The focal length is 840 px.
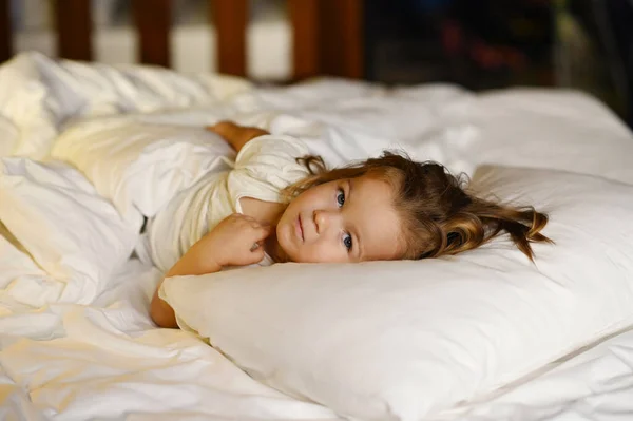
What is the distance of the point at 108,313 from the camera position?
1.12 metres

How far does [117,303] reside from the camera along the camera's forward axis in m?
1.18

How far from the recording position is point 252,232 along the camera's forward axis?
1142 mm

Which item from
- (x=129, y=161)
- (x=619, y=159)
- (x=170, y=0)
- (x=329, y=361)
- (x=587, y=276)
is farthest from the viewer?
(x=170, y=0)

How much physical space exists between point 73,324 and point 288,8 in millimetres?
1504

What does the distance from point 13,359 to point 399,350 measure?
1.54 feet

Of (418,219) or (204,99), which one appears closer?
(418,219)

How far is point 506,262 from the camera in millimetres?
1049

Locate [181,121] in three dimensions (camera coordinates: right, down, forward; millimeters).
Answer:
(-257, -169, 1595)

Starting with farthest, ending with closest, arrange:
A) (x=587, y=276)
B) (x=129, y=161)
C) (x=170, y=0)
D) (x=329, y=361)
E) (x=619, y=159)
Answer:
(x=170, y=0)
(x=619, y=159)
(x=129, y=161)
(x=587, y=276)
(x=329, y=361)

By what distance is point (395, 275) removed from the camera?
3.23ft

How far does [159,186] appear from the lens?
134 cm

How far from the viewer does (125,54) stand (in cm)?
237

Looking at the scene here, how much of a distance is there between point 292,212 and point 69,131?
55 centimetres

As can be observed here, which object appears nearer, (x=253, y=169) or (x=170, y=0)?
(x=253, y=169)

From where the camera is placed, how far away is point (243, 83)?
1.93 meters

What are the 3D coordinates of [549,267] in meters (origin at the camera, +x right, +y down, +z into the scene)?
(0.29, 0.07, 1.06)

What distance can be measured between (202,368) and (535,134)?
1.07 m

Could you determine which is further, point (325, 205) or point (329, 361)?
point (325, 205)

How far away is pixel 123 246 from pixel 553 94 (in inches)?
47.0

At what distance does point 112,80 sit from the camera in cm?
174

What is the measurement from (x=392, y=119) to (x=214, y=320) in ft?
2.80

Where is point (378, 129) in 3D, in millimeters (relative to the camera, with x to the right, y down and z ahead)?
(124, -163, 1677)
